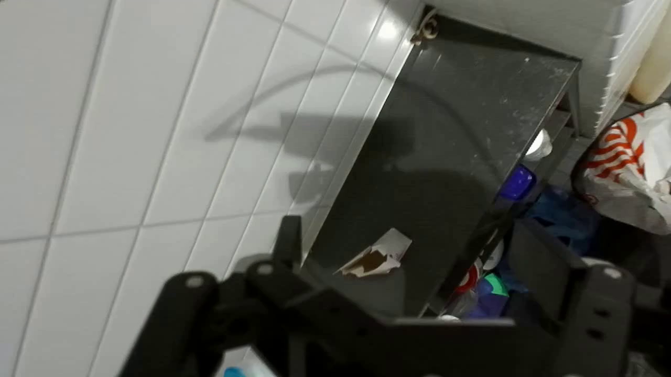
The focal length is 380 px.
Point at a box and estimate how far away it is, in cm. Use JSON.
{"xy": [392, 245], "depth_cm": 53.9}
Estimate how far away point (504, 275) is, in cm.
123.1
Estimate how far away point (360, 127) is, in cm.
57.5
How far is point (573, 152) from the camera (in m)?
1.288
